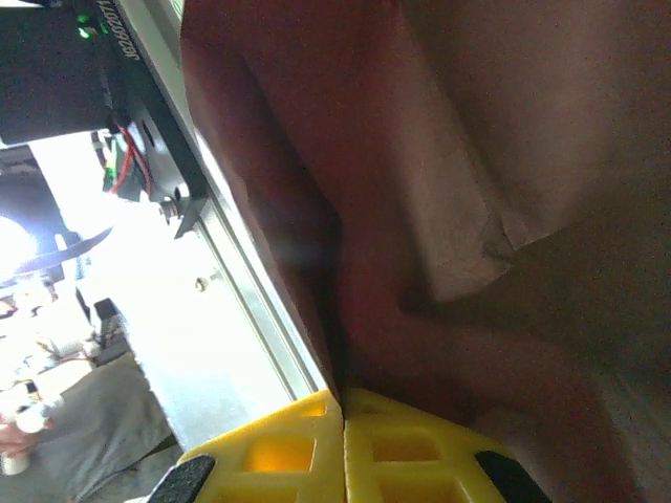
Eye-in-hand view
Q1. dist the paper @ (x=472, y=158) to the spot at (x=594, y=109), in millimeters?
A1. 23

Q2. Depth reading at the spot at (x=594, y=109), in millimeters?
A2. 69

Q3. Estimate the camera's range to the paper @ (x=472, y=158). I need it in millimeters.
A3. 85

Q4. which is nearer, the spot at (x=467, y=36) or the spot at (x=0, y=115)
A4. spot at (x=467, y=36)

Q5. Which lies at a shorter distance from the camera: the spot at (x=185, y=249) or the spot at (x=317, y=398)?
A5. spot at (x=317, y=398)

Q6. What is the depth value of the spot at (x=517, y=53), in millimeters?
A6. 74

